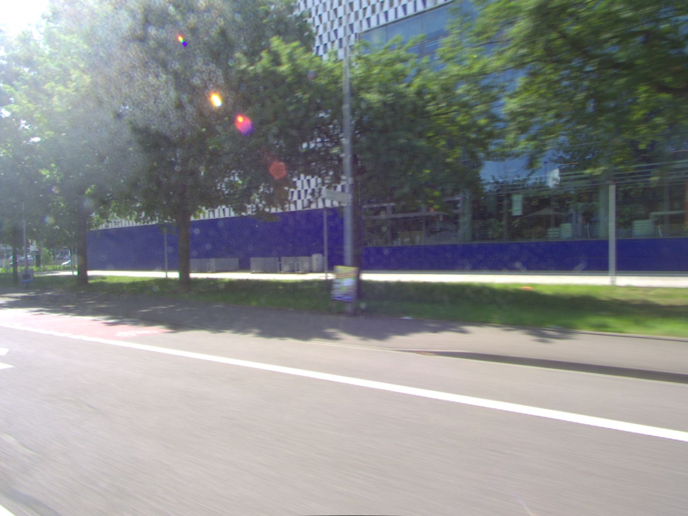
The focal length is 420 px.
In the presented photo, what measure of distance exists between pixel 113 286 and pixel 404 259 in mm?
18751

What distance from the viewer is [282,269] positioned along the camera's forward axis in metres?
35.9

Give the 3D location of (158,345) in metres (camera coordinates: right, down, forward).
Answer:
(-3.59, 1.64, 8.22)

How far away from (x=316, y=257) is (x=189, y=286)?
12.2 meters

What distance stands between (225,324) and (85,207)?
20804 millimetres

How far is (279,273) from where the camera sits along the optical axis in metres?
31.8

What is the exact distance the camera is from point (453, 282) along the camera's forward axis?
63.7 ft

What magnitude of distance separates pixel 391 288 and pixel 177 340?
1127cm

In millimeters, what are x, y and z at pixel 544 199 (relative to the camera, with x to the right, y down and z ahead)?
(17424, -4885, 36588)

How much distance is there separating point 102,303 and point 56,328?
6587 millimetres

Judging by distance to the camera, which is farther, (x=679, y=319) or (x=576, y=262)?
(x=576, y=262)

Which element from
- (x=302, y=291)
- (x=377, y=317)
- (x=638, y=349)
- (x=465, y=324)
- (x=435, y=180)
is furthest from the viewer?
(x=302, y=291)

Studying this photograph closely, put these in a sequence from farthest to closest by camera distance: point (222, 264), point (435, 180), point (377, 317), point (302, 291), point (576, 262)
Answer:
1. point (222, 264)
2. point (576, 262)
3. point (302, 291)
4. point (435, 180)
5. point (377, 317)

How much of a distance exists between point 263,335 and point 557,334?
6009 mm

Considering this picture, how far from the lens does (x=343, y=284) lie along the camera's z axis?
11.1 m

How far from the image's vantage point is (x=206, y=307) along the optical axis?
14.3 metres

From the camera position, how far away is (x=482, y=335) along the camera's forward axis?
808cm

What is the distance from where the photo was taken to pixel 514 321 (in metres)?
8.93

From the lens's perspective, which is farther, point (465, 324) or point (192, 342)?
point (465, 324)

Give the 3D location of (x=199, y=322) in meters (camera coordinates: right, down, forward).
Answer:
(-3.84, 1.66, 11.25)

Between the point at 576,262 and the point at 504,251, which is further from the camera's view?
the point at 504,251

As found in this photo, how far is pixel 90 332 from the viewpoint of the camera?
33.0 feet

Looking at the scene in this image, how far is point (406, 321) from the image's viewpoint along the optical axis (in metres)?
10.0
